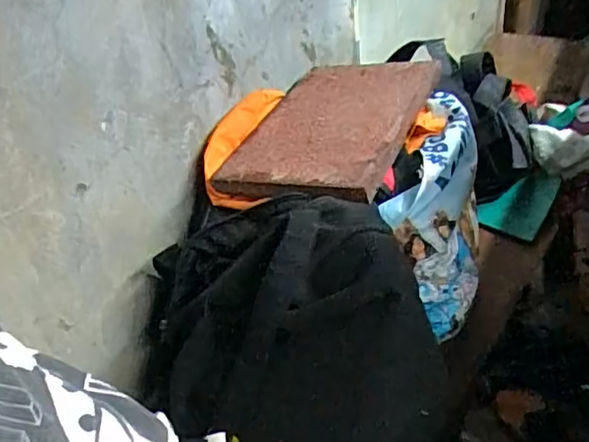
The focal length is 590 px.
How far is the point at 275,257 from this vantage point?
49.5 centimetres

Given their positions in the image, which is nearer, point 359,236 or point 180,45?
point 359,236

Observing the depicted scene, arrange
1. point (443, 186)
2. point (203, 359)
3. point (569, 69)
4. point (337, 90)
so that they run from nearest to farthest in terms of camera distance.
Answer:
point (203, 359), point (443, 186), point (337, 90), point (569, 69)

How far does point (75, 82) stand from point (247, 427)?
34.1cm

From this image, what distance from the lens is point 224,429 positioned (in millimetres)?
533

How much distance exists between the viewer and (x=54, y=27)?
0.490 metres

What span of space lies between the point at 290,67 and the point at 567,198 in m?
0.445

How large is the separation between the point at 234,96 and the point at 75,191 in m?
0.262

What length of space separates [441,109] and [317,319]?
1.023 feet

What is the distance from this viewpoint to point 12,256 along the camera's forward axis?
494 mm

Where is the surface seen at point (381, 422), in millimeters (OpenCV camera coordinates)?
(74, 170, 492)

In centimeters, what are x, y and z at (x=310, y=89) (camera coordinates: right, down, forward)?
(2.0, -16.7, 74.6)

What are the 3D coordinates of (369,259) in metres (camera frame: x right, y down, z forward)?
(0.063, 0.033, 0.493)

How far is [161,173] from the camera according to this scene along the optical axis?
0.644 m

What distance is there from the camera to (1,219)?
480mm

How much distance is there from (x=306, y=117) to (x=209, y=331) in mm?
281

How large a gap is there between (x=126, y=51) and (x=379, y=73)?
1.098 feet

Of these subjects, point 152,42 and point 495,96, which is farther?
point 495,96

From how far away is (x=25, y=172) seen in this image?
0.492m

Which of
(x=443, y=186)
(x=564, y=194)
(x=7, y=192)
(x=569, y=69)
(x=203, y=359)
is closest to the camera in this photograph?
(x=7, y=192)

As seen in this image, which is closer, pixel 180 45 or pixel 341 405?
pixel 341 405

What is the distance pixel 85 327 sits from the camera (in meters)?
0.576

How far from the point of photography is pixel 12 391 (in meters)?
0.216
